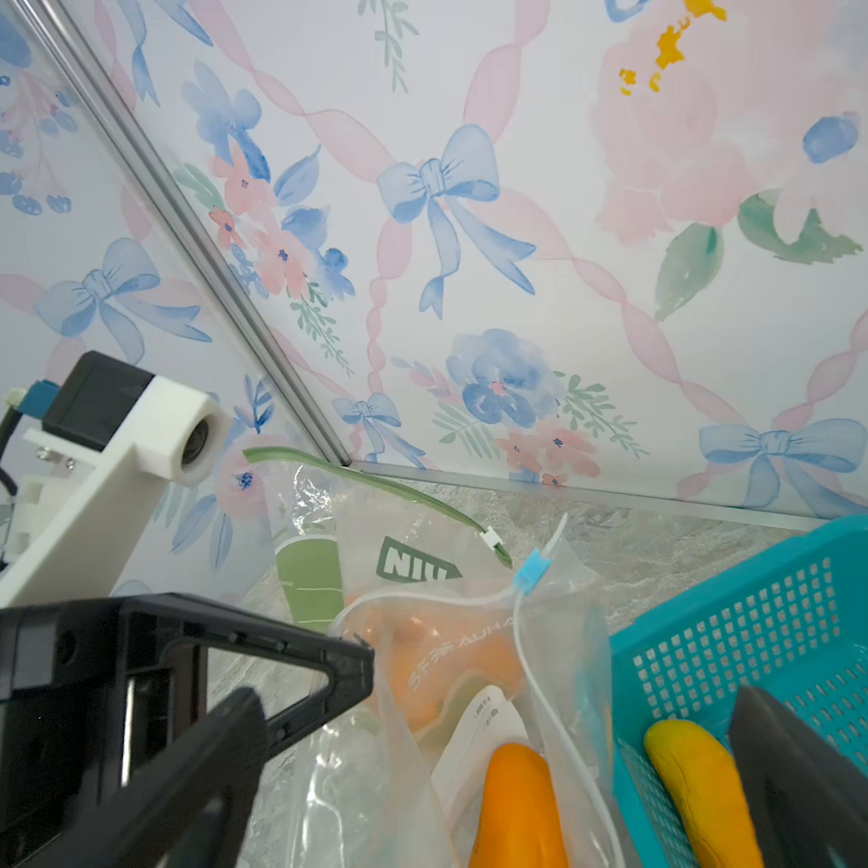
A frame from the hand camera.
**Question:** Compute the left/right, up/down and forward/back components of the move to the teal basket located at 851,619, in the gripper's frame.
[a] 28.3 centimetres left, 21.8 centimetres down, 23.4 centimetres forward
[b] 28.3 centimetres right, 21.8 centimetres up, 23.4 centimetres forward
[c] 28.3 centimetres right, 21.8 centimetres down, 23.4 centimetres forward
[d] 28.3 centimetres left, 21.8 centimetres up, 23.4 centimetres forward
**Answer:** [c] 28.3 centimetres right, 21.8 centimetres down, 23.4 centimetres forward

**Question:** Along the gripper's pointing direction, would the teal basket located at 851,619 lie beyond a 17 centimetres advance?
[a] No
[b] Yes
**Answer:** [b] Yes

